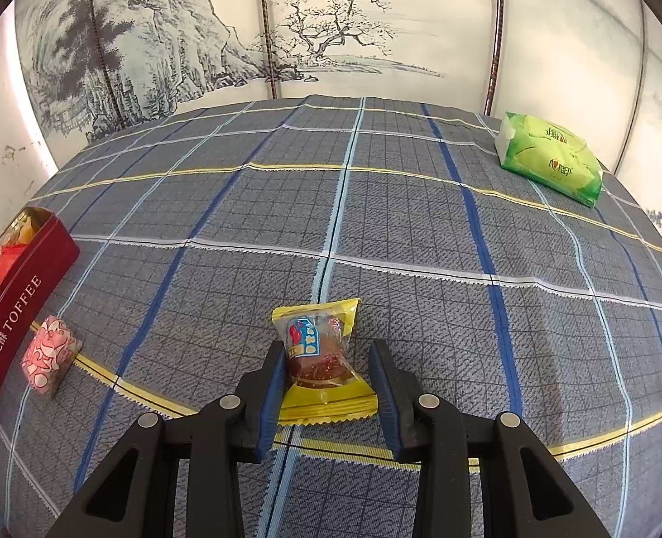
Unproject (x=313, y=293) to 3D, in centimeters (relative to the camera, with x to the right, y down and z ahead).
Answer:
(-1.0, 1.4, 15.4)

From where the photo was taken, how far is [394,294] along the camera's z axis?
152mm

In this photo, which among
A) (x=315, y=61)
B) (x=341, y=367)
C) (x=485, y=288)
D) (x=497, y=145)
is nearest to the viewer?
(x=341, y=367)

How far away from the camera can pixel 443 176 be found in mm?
237

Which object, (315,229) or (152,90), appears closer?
(315,229)

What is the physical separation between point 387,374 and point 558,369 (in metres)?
0.112

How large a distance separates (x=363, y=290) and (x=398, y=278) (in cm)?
2.3

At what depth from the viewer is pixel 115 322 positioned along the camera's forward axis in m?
0.141

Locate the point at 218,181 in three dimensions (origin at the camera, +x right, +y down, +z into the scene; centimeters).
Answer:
(-10.8, -8.5, 24.4)

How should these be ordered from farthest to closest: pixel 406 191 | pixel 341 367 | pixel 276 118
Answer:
pixel 276 118, pixel 406 191, pixel 341 367

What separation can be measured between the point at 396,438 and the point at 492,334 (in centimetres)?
9.6

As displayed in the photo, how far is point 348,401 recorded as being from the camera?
0.099 metres

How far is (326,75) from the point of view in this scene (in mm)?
510

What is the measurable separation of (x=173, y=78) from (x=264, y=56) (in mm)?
253

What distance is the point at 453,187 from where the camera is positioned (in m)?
0.225

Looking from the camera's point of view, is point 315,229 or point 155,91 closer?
point 315,229

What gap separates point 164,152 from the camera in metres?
0.323

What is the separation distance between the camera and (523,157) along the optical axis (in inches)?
9.09

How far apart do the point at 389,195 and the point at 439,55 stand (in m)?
0.478

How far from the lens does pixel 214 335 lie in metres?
0.137

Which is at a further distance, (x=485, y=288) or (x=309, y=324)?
(x=485, y=288)

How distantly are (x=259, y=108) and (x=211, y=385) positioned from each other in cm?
45.5

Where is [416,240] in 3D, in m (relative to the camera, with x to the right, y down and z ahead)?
(0.057, -0.019, 0.180)
